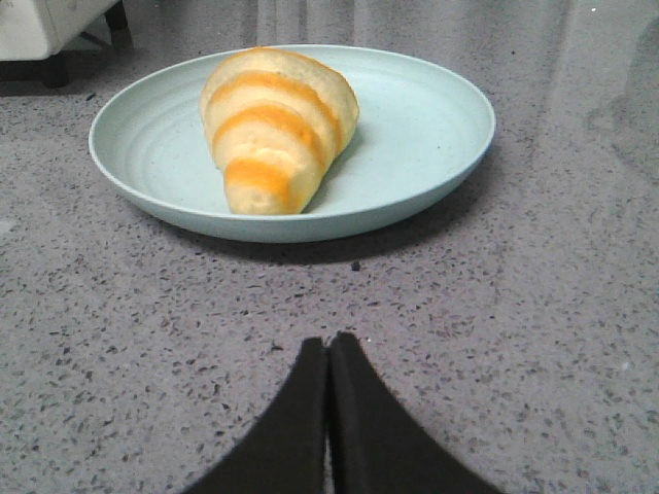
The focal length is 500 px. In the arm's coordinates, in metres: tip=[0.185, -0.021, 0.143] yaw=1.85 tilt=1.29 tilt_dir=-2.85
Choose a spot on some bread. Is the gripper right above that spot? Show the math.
Bread: at (275, 126)
Spot straight below the gripper: (344, 460)
Offset right in the picture ≈ -0.024 m
Offset up in the picture ≈ 0.135 m
Picture right, in the arm's axes = (cos(yaw), sin(yaw)) = (cos(1.85), sin(1.85)) = (-0.276, 0.961)
Picture up, in the arm's axes = (-sin(yaw), cos(yaw)) = (-0.961, -0.276)
Move = offset right × picture right + offset up × picture up = -0.024 × (-0.276, 0.961) + 0.135 × (-0.961, -0.276) = (-0.123, -0.060) m
New position = tip + move = (0.185, -0.021) + (-0.123, -0.060) = (0.062, -0.081) m
Distance to move = √((-0.123)² + (-0.060)²) = 0.137 m
Lined up (within 0.02 m)? 0.137 ≥ 0.02, so no
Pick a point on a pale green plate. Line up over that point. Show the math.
Pale green plate: at (434, 135)
Spot straight below the gripper: (344, 460)
Offset right in the picture ≈ 0.057 m
Offset up in the picture ≈ 0.184 m
Picture right, in the arm's axes = (cos(yaw), sin(yaw)) = (cos(1.85), sin(1.85)) = (-0.276, 0.961)
Picture up, in the arm's axes = (-sin(yaw), cos(yaw)) = (-0.961, -0.276)
Move = offset right × picture right + offset up × picture up = 0.057 × (-0.276, 0.961) + 0.184 × (-0.961, -0.276) = (-0.193, 0.004) m
New position = tip + move = (0.185, -0.021) + (-0.193, 0.004) = (-0.008, -0.017) m
Distance to move = √((-0.193)² + 0.004²) = 0.193 m
Lined up before moving (within 0.02 m)? 0.193 ≥ 0.02, so no
